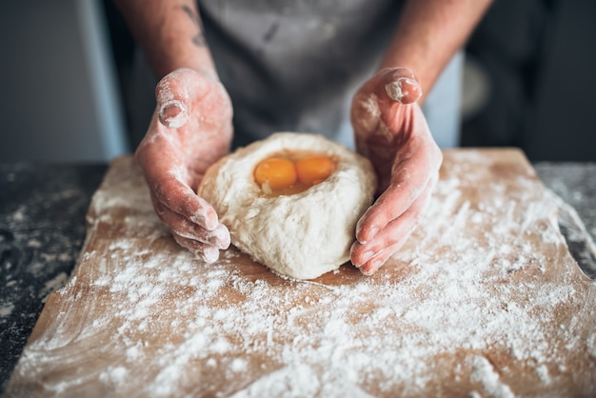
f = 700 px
the raw dough at 293,216 width across: 150 millimeters
camera-to-raw dough at 293,216 distance: 629 millimeters
